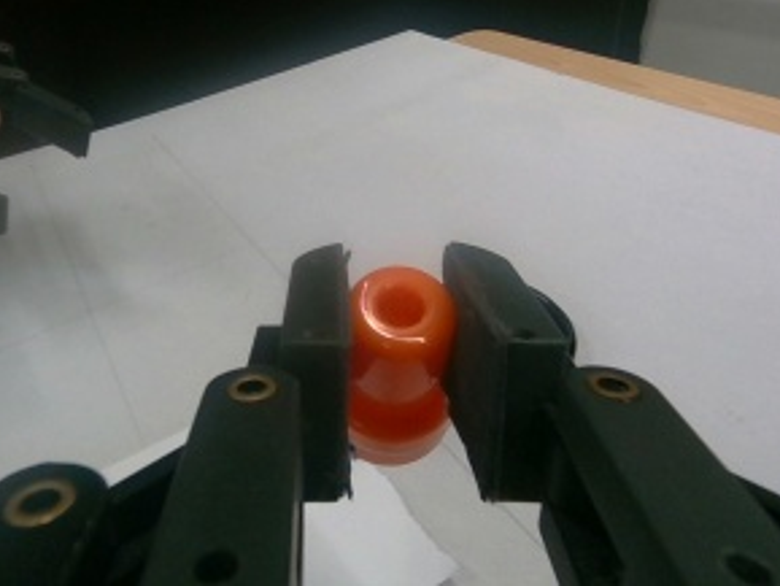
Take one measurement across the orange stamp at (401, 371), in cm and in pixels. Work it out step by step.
Physical size ≈ 3.3 cm
Edge pixels: (399, 463), (404, 269)
Size in the image = sqrt((404 - 399)^2 + (463 - 269)^2) = 194 px
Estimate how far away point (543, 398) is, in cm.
7.5
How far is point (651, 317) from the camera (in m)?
0.247
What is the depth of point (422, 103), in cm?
45.7
